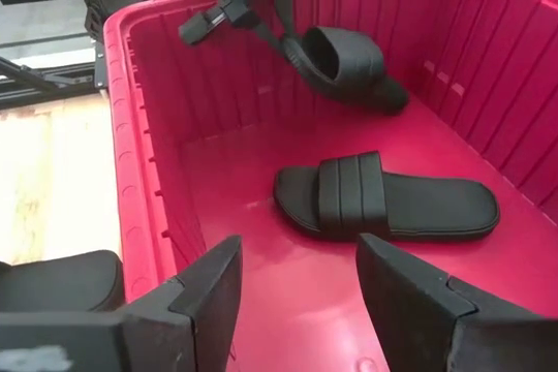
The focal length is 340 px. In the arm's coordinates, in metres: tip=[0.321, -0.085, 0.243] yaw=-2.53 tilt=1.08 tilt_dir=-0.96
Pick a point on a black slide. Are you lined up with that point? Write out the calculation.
Black slide: at (342, 199)
Going straight down, the gripper lands: below the image
Offset right in the image ≈ 0.071 m
Offset up in the image ≈ 0.178 m
Image right, in the arm's axes = (cos(yaw), sin(yaw)) = (cos(-2.53), sin(-2.53)) = (-0.819, -0.574)
Image up, in the arm's axes = (-sin(yaw), cos(yaw)) = (0.574, -0.819)
Move = offset right * image right + offset up * image up = 0.071 * (-0.819, -0.574) + 0.178 * (0.574, -0.819) = (0.044, -0.187) m
New position = tip + move = (0.321, -0.085) + (0.044, -0.187) = (0.365, -0.272) m
Distance to move = sqrt(0.044^2 + (-0.187)^2) = 0.192 m
Lined up (within 0.02 m)? 0.192 >= 0.02, so no
